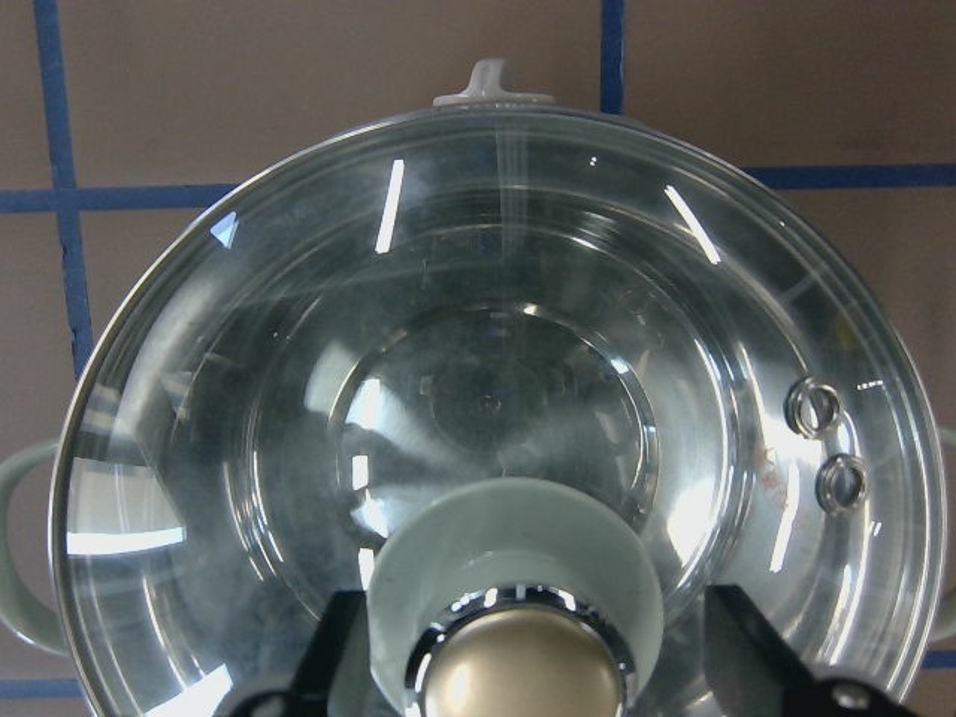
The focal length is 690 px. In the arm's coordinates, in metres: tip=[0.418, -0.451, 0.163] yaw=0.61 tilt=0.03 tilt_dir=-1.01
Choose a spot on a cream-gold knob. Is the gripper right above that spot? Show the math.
Cream-gold knob: at (523, 660)
Where the gripper would land: (533, 613)
Gap right in the image: about -0.004 m
Gap up in the image: about 0.005 m (as if seen from straight overhead; perspective puts the point's pixel below the landing spot)
Image right, in the arm's axes = (cos(yaw), sin(yaw)) = (cos(0.61), sin(0.61)) = (0.820, 0.573)
Image up, in the arm's axes = (-sin(yaw), cos(yaw)) = (-0.573, 0.820)
Move = gap right * image right + gap up * image up = -0.004 * (0.820, 0.573) + 0.005 * (-0.573, 0.820) = (-0.006, 0.002) m
Target = tip + move = (0.418, -0.451) + (-0.006, 0.002) = (0.412, -0.449) m
Length of the move = sqrt((-0.006)^2 + 0.002^2) = 0.006 m
Lined up (within 0.02 m)? 0.006 < 0.02, so yes
